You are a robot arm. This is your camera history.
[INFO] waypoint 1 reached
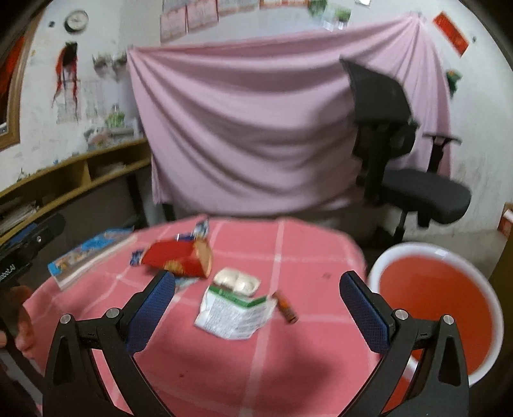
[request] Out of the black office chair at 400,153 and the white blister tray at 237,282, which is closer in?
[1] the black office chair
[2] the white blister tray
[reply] 2
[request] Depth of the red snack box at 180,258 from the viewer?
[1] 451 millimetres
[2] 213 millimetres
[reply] 2
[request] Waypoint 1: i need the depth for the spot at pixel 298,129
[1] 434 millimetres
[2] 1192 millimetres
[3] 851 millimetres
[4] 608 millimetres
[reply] 3
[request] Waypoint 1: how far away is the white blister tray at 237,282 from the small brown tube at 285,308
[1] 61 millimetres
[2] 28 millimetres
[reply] 1
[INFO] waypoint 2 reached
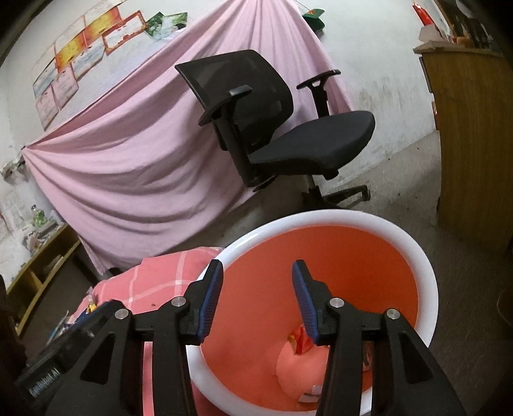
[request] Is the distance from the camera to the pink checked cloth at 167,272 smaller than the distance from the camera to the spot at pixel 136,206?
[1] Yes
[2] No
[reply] 1
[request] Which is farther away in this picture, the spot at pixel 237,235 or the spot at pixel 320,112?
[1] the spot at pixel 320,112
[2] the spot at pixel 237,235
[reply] 2
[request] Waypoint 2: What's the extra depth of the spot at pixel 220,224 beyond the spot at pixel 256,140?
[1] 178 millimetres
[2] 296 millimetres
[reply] 2
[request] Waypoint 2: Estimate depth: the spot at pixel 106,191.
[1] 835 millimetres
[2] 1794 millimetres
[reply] 1
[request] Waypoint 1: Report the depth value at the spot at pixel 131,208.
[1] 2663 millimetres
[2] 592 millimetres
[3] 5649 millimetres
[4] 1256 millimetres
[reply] 4
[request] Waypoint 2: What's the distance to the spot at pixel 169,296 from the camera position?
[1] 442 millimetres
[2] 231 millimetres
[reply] 2
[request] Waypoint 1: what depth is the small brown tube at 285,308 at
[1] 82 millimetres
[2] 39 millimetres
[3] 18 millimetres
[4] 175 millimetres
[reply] 4
